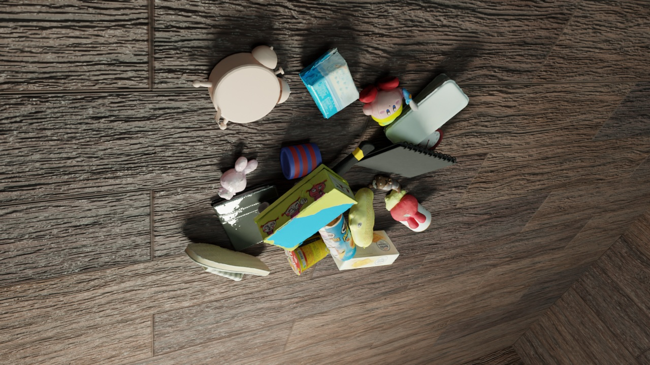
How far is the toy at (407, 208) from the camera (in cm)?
136.9
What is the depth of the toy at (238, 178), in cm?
105.4
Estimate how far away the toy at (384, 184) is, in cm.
131.5
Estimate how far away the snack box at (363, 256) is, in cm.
145.1
